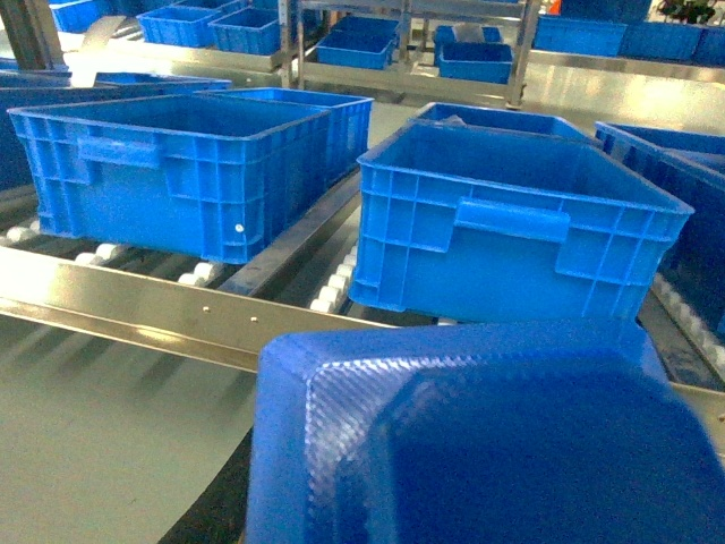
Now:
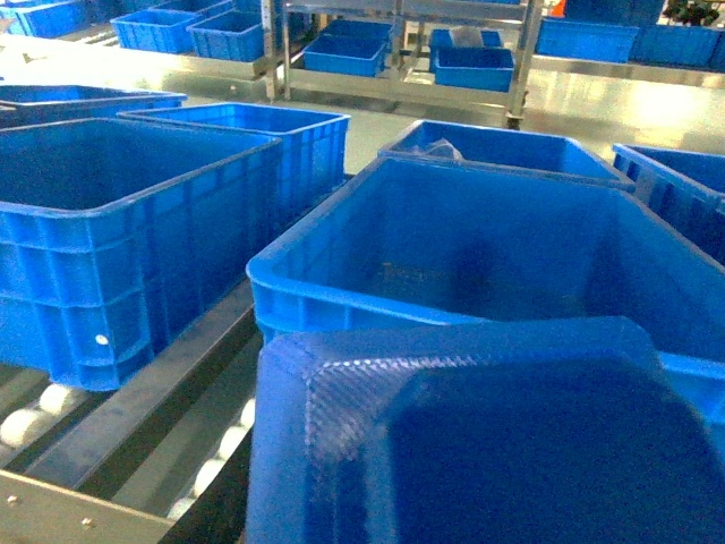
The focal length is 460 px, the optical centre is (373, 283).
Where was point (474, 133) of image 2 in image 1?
[478, 112]
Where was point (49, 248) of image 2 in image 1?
[217, 161]
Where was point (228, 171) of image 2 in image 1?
[302, 129]
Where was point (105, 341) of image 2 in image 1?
[242, 229]
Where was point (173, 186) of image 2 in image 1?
[278, 131]
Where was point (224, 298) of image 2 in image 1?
[302, 218]
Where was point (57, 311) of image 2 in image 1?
[214, 206]
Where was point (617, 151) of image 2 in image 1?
[597, 127]
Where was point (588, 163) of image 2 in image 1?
[570, 133]
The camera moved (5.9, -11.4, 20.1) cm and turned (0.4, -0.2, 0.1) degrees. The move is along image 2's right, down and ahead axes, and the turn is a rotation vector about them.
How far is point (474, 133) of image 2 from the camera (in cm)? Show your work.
Same point in image 1: (478, 112)
Lens distortion: small
With the camera's turn undone = (478, 112) rotated by (-0.4, 0.2, -0.1) degrees = (479, 115)
Shift in y = 115 - 133 = -18 px
Pixels from centre = 115 - 283 = -168 px
Depth = (focal length × move down - pixels from centre × move ahead) / shift = (460 × (-11.4) - (-168) × 20.1) / (-18) = (-5244 - (-3376.8)) / (-18) = -1867.2 / (-18) = 103.7 cm
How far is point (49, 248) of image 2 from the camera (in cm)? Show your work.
Same point in image 1: (217, 161)
Lens distortion: small
With the camera's turn undone = (217, 161) rotated by (-0.4, 0.2, -0.1) degrees = (219, 165)
Shift in x = 219 - 49 = 170 px
Pixels from centre = 219 - 373 = -154 px
Depth = (focal length × move right - pixels from centre × move ahead) / shift = (460 × 5.9 - (-154) × 20.1) / 170 = (2714 - (-3095.4)) / 170 = 5809.4 / 170 = 34.2 cm
